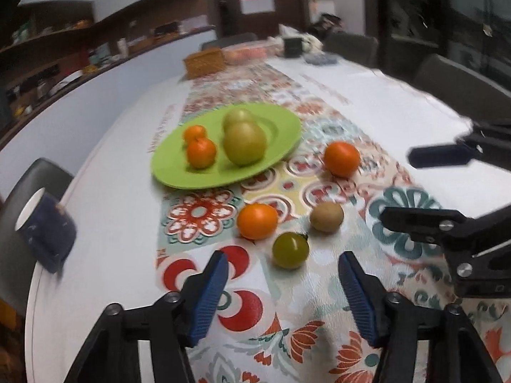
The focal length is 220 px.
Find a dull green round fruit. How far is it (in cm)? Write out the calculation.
Location: (291, 251)
Edges: (290, 231), (290, 269)
Size in pixels = 269 - 231 = 38 px
Real size ≈ 2.8 cm
Depth = focal length · real size / size in pixels = 220 · 2.8 / 38 = 16.2 cm
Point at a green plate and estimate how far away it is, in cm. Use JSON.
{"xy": [286, 124], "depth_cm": 29.7}
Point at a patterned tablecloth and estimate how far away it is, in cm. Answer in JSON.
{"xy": [250, 377], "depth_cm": 10.9}
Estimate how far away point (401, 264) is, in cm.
15.5
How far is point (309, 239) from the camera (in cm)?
18.3
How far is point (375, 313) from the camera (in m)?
0.07
